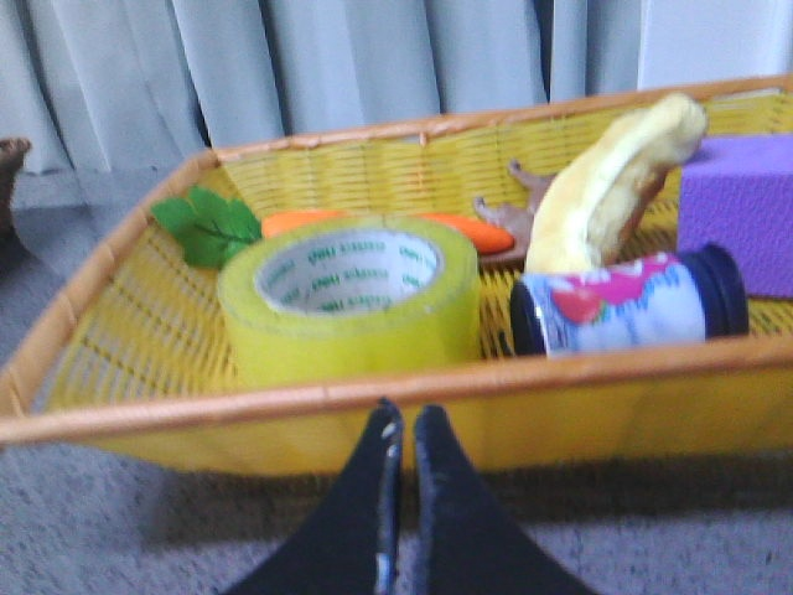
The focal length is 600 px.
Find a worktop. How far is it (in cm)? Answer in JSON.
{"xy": [88, 547], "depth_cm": 21.6}
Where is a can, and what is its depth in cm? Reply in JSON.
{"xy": [627, 306], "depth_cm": 22.6}
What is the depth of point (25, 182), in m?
0.648
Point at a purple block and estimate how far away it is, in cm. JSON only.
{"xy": [742, 195], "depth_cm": 27.4}
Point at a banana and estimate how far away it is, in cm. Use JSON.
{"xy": [607, 181], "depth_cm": 30.3}
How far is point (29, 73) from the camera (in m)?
0.615
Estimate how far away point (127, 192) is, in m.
0.577
